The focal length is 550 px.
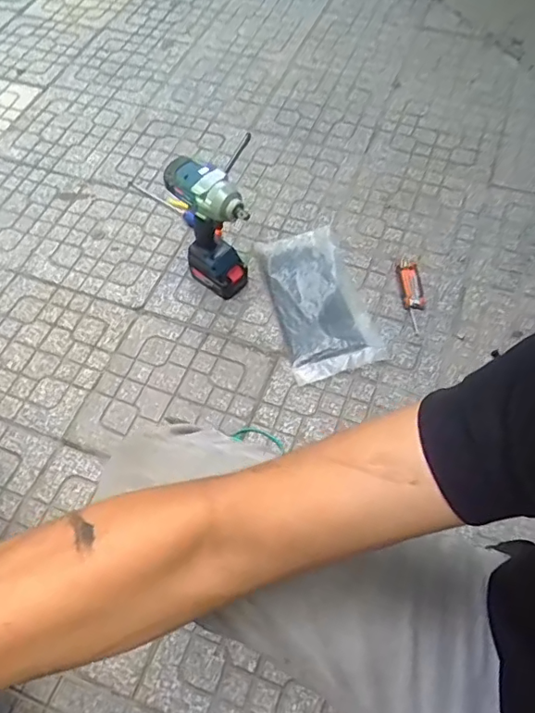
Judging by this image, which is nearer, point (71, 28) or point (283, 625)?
point (283, 625)

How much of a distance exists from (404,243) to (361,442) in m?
0.917

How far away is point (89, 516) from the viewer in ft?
0.985

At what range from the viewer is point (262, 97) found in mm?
1437

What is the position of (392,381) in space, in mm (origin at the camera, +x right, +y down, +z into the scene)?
(223, 45, 974)

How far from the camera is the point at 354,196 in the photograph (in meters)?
1.202

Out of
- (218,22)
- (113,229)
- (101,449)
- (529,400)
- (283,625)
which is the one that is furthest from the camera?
(218,22)

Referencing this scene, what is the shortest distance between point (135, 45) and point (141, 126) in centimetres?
36.5

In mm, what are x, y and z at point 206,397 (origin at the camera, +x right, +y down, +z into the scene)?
(-110, 74, 988)

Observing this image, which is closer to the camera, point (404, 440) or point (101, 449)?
point (404, 440)

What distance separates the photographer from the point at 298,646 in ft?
1.427

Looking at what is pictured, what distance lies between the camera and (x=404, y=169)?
122.5cm

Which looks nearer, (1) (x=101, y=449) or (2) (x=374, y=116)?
(1) (x=101, y=449)

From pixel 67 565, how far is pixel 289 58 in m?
1.530

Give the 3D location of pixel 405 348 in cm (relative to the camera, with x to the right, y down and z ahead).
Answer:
(25.6, -1.5, 101.0)

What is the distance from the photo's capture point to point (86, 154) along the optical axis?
1344mm

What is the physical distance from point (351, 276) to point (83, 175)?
27.31 inches

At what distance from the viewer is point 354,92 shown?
1.359m

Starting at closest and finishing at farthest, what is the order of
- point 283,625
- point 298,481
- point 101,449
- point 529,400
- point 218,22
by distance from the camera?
point 529,400 < point 298,481 < point 283,625 < point 101,449 < point 218,22

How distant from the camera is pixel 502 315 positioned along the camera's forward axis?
1.027 metres

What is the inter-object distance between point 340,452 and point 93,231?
107.5 cm

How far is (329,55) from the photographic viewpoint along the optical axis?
1.473 metres

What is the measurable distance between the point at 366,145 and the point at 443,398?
1.114 meters
